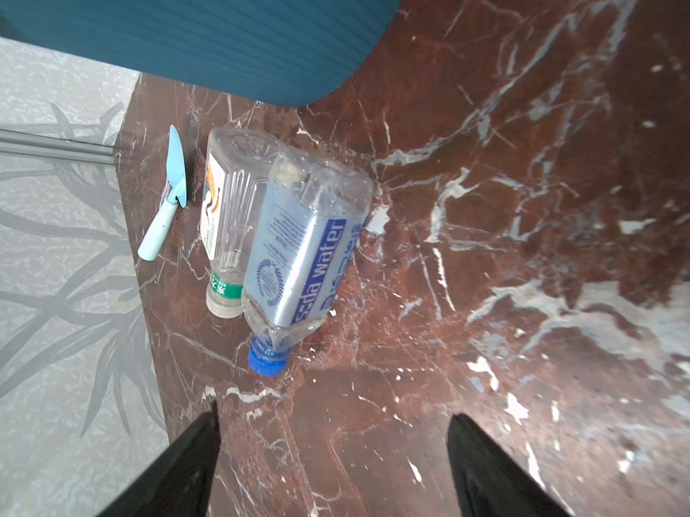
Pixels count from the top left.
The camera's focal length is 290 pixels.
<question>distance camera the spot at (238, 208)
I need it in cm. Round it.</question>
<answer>19 cm</answer>
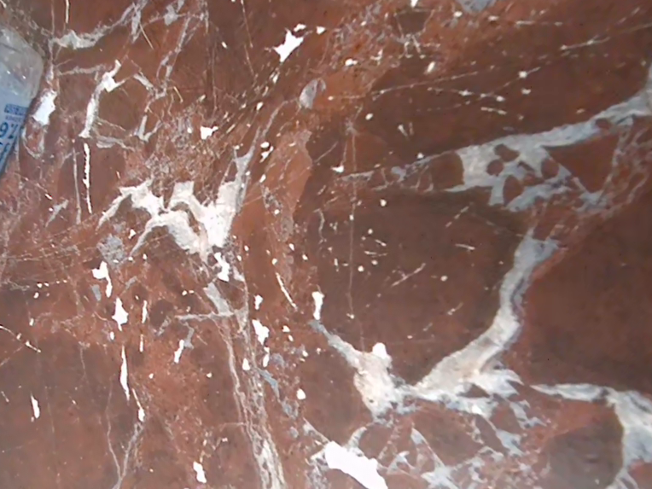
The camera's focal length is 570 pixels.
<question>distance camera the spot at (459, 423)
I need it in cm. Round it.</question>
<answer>20 cm</answer>
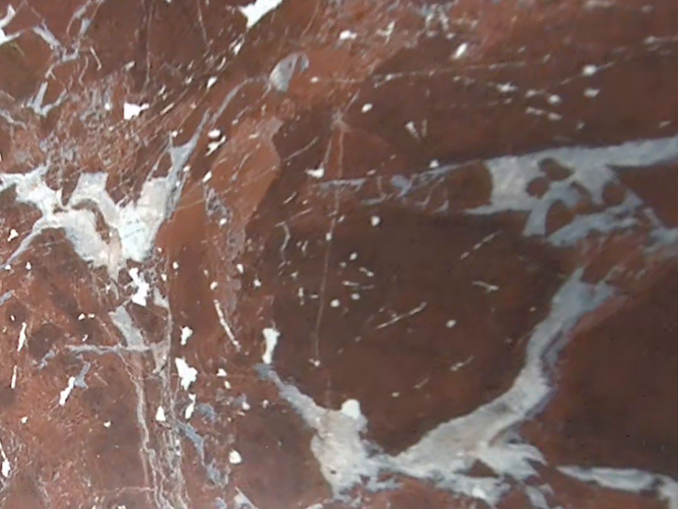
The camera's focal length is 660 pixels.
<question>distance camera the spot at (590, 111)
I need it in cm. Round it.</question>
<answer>21 cm</answer>
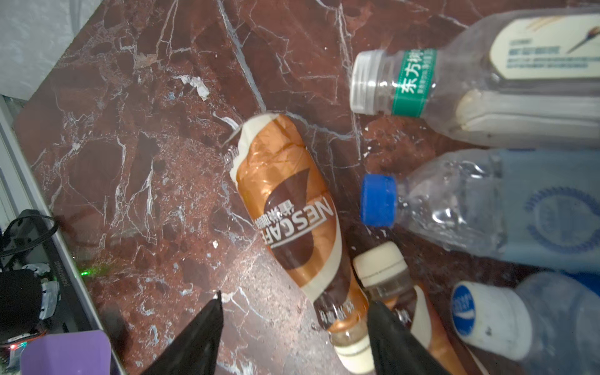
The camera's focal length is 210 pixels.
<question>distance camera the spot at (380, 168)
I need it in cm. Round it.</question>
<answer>17 cm</answer>
